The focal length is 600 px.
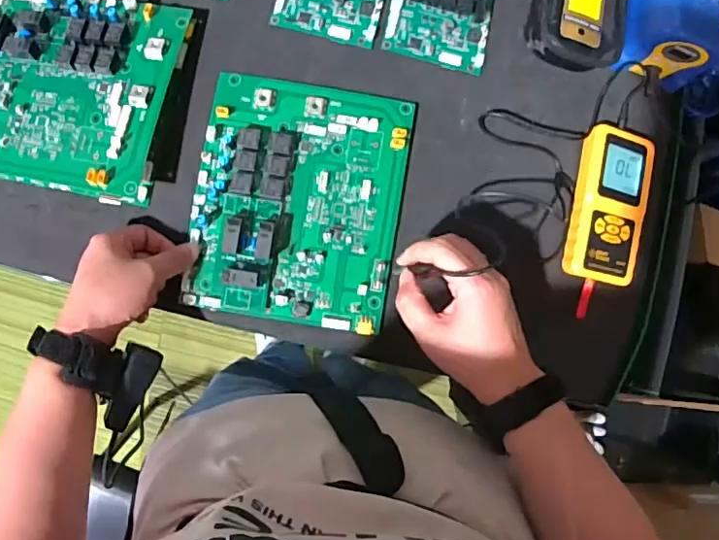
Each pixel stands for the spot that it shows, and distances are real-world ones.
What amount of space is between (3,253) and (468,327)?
0.41m

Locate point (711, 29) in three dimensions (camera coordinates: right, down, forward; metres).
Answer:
(0.320, -0.223, 0.445)

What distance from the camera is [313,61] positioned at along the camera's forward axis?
0.51m

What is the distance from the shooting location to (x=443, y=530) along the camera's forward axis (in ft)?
0.99

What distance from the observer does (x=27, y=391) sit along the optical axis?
13.87 inches

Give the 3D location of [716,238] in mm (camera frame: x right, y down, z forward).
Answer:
(426, -39, 621)

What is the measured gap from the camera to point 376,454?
1.178 ft

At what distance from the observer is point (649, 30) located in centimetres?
46.5

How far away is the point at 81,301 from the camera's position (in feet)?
1.30

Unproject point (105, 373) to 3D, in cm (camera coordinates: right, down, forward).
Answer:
(-18.7, 7.5, 40.6)

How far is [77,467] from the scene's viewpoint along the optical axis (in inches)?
14.15

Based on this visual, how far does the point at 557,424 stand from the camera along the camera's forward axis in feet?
1.32

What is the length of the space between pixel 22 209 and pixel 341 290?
29.8 cm

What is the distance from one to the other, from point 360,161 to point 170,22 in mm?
209

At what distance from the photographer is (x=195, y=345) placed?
4.386 ft
